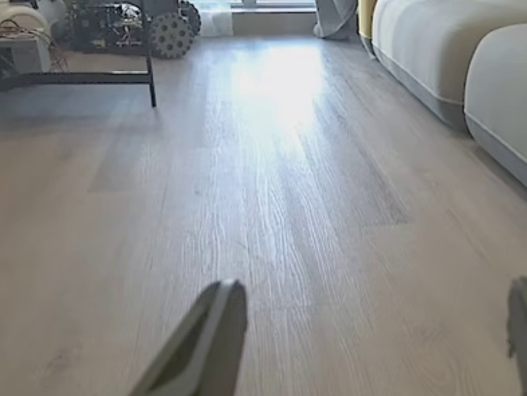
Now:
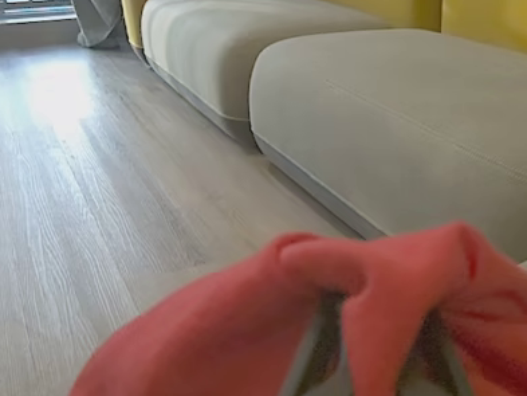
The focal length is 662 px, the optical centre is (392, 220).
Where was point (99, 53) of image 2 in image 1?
[331, 43]
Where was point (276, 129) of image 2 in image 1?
[490, 108]
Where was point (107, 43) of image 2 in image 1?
[339, 35]
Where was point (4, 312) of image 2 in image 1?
[231, 236]
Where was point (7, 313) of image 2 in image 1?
[234, 237]
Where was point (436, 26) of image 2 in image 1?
out of view
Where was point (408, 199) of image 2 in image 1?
out of view
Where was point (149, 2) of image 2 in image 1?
out of view
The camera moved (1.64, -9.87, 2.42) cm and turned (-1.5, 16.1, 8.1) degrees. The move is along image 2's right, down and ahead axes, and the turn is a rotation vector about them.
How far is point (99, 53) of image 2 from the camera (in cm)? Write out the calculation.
Match in image 1: (331, 43)
Lens distortion: small
Without the rotation = (331, 43) rotated by (1.5, -16.1, -8.1) degrees = (104, 35)
Disparity in y = 35 - 53 = -18 px
Pixels from centre = 35 - 220 = -185 px
Depth = (focal length * move down - pixels from centre * move ahead) / disparity = (662 * (-9.87) - (-185) * 2.42) / (-18) = (-6533.94 - (-447.7)) / (-18) = -6086.24 / (-18) = 338.1 cm
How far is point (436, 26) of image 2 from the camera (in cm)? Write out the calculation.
Match in image 1: out of view, so can't triangulate
Depth by eye ≈ 206.7 cm
